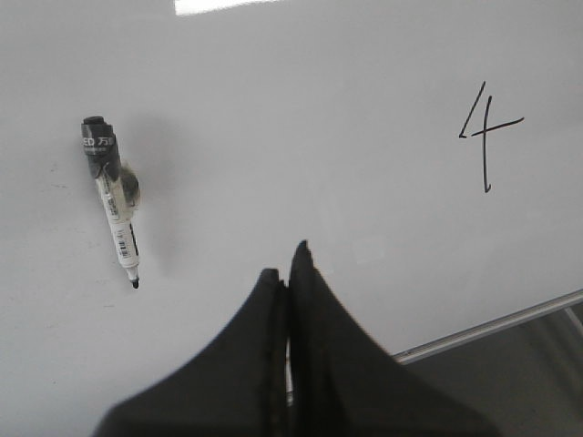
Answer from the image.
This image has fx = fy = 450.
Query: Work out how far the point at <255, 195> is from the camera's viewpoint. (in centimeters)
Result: Approximately 37.5 centimeters.
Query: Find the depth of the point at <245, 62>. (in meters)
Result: Approximately 0.335 meters.
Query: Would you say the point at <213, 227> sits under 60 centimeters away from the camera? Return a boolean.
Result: True
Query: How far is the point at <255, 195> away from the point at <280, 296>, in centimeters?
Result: Approximately 28.1 centimeters.
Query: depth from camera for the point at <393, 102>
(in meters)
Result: Approximately 0.381 meters.
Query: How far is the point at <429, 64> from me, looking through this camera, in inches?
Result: Approximately 14.9 inches.
